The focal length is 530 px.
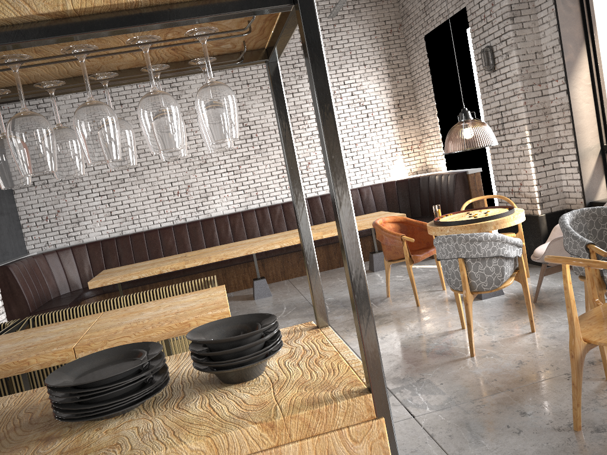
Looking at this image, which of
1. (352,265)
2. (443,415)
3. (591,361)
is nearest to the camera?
(352,265)

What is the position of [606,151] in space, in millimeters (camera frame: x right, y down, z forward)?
(3176, -679, 5504)

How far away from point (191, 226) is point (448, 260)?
515 centimetres

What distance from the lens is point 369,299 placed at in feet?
3.91

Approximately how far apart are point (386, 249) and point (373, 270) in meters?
1.93

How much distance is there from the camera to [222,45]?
1531mm

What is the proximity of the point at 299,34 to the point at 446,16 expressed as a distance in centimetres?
248

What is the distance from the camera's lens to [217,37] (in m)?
1.30

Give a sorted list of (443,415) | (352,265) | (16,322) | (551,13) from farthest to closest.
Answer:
1. (551,13)
2. (16,322)
3. (443,415)
4. (352,265)

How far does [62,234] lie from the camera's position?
8369 millimetres

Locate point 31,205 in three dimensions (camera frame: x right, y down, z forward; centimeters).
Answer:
(-428, -18, 827)

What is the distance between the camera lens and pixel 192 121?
8641mm

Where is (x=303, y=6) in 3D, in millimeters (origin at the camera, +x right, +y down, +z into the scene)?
(-1, -452, 1132)

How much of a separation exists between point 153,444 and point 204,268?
6.73m

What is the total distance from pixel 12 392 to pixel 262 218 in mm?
4382

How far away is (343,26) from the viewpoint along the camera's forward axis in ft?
29.6

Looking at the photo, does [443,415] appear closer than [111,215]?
Yes

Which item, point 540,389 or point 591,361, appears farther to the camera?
point 591,361

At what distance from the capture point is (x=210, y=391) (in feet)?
4.60

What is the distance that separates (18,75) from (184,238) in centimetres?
715

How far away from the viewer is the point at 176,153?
1.52m

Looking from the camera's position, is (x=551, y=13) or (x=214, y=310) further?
(x=551, y=13)

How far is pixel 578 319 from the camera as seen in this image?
2.67 m
